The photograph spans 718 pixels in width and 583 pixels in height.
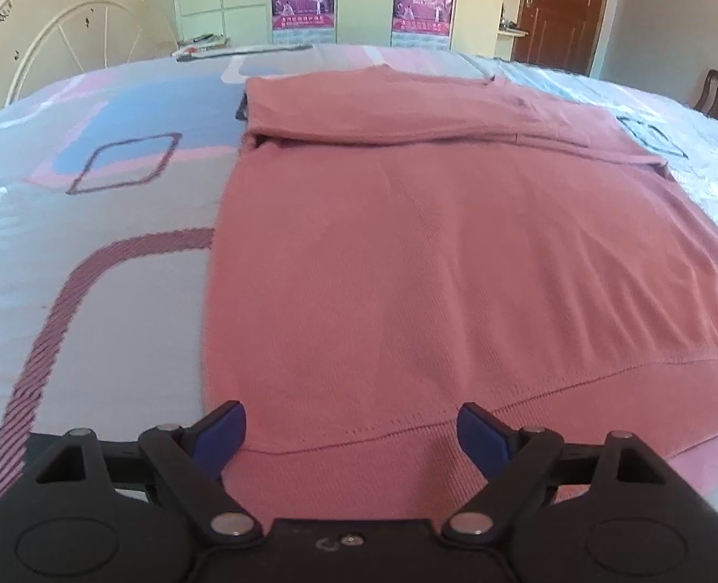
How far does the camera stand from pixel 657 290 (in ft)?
0.776

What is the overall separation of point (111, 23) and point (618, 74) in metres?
3.668

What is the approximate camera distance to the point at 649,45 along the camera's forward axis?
6.943 ft

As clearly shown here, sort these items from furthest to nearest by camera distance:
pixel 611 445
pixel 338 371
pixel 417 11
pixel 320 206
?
pixel 417 11
pixel 320 206
pixel 338 371
pixel 611 445

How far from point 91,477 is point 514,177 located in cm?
35.1

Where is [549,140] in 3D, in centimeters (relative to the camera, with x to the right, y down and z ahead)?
(20.7, -16.7, 38.2)

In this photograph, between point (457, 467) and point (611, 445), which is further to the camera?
point (457, 467)

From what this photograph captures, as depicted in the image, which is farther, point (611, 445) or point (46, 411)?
point (46, 411)

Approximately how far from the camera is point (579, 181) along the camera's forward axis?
334 millimetres

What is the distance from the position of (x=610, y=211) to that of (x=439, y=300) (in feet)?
0.697

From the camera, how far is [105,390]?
0.174m

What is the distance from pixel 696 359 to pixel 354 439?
9.02 inches

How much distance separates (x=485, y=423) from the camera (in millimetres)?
115

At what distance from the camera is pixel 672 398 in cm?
17.7

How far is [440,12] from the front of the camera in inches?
85.10

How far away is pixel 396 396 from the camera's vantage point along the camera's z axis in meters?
0.179

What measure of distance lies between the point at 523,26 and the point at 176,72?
320.0cm

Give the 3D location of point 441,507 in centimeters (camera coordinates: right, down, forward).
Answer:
(3.4, 8.7, 14.4)

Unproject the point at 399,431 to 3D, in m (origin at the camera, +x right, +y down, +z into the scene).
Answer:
(0.018, 0.061, 0.167)

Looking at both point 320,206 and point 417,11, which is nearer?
point 320,206

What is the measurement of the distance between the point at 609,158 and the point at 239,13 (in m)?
2.528

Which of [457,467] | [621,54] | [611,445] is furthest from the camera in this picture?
[621,54]

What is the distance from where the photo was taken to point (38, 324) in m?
0.199
